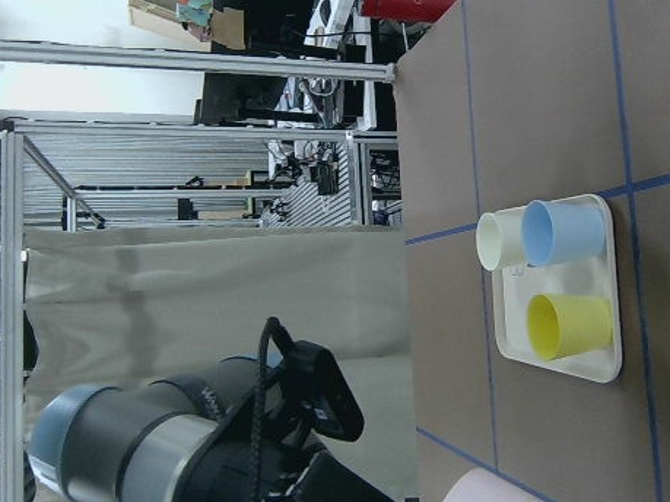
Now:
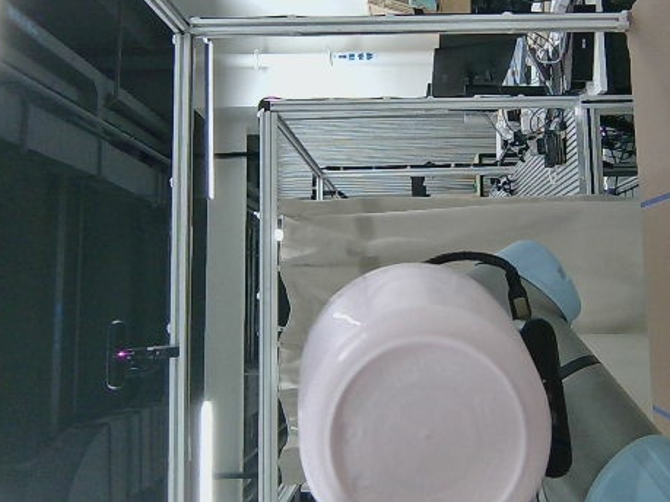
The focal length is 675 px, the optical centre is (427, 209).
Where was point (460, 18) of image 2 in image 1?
[230, 58]
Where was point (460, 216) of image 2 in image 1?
[232, 248]
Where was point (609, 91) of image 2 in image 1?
[378, 127]
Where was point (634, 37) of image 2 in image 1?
[399, 89]
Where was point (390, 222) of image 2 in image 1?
[156, 254]
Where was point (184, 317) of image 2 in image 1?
out of view
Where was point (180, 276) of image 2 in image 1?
out of view
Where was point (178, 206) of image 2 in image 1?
out of view
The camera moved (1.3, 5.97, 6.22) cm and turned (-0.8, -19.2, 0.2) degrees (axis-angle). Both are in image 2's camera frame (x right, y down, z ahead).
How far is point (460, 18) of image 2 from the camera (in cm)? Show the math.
Same point in image 1: (230, 58)
Lens distortion: small
With the camera's turn undone = (230, 58) rotated by (0.8, 19.2, -0.2) degrees = (461, 54)
Shift in y = 54 - 18 = 36 px
Pixels from centre = 54 - 209 = -155 px
Depth = (focal length · move down - pixels from centre · move ahead) / shift = (675 · 5.97 - (-155) · 6.22) / 36 = (4029.75 - (-964.1)) / 36 = 4993.85 / 36 = 138.7 cm
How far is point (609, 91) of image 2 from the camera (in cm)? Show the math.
Same point in image 1: (378, 127)
Lens distortion: small
With the camera's turn undone = (378, 127) rotated by (0.8, 19.2, -0.2) degrees = (608, 114)
Shift in y = 114 - 91 = 23 px
Pixels from centre = 114 - 209 = -95 px
Depth = (focal length · move down - pixels from centre · move ahead) / shift = (675 · 5.97 - (-95) · 6.22) / 23 = (4029.75 - (-590.9)) / 23 = 4620.65 / 23 = 200.9 cm
